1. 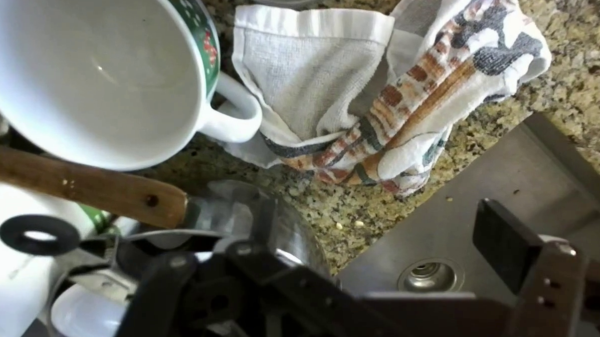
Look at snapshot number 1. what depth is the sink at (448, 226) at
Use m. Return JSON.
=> {"result_m": 0.574}
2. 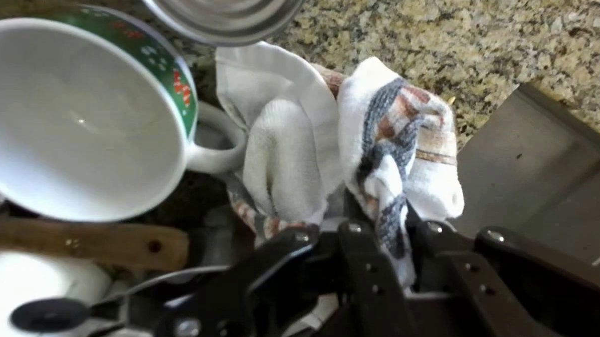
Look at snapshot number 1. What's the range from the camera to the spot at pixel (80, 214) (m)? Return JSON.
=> {"result_m": 0.235}
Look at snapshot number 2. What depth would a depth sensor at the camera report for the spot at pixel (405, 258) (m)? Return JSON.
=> {"result_m": 0.134}
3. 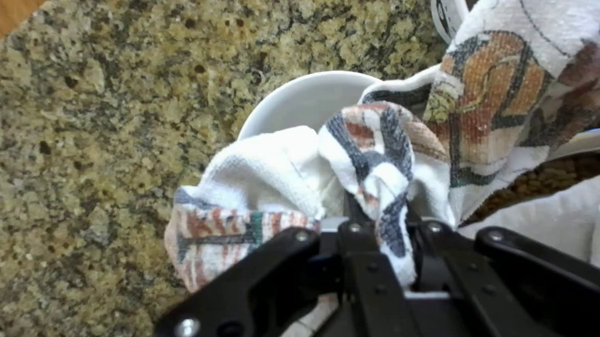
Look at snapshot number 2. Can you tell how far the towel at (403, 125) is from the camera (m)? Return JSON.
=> {"result_m": 0.151}
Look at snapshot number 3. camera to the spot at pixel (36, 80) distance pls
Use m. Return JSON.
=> {"result_m": 0.288}
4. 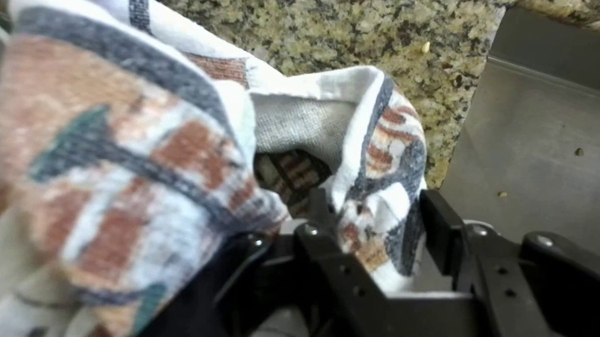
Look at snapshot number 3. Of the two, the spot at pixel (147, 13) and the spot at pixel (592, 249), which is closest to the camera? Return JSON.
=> {"result": "spot at pixel (592, 249)"}
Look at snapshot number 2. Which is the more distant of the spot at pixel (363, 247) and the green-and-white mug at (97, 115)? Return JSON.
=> {"result": "green-and-white mug at (97, 115)"}
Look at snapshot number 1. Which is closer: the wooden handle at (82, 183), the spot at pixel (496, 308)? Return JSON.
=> {"result": "spot at pixel (496, 308)"}
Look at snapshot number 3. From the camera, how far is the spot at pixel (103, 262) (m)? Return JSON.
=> {"result_m": 0.325}
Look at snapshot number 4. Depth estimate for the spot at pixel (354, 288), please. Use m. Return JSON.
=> {"result_m": 0.089}
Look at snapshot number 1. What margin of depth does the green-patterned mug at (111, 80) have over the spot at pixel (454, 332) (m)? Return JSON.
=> {"result_m": 0.183}
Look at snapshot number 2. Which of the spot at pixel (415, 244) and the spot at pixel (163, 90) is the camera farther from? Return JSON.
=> {"result": "spot at pixel (163, 90)"}
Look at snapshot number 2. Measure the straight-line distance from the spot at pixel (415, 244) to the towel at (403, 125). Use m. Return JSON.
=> {"result_m": 0.051}
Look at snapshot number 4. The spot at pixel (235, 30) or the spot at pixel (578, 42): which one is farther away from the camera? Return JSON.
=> {"result": "spot at pixel (578, 42)"}
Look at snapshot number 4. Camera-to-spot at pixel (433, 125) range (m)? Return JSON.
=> {"result_m": 0.255}
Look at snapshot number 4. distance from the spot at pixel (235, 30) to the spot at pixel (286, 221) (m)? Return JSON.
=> {"result_m": 0.153}
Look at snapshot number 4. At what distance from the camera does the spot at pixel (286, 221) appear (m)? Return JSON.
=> {"result_m": 0.140}
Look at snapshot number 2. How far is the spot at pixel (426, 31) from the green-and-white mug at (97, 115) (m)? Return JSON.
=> {"result_m": 0.248}
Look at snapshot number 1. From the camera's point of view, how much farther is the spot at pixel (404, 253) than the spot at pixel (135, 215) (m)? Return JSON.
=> {"result_m": 0.394}
